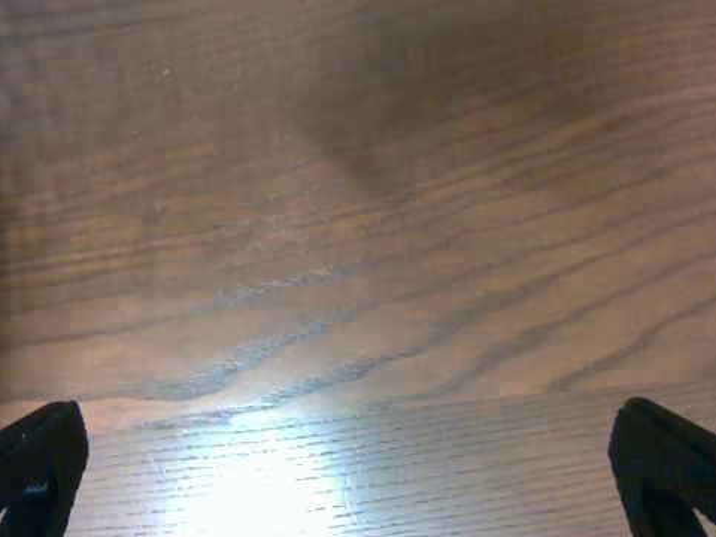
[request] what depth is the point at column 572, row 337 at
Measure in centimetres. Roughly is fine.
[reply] 21 cm.
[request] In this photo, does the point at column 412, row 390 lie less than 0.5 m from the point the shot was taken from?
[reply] Yes.
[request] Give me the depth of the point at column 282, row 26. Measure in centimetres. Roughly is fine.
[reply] 22 cm.
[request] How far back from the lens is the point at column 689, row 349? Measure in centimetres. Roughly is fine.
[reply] 21 cm.
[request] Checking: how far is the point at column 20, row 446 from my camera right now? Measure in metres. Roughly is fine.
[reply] 0.07 m.
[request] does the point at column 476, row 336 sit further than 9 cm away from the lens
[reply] Yes.
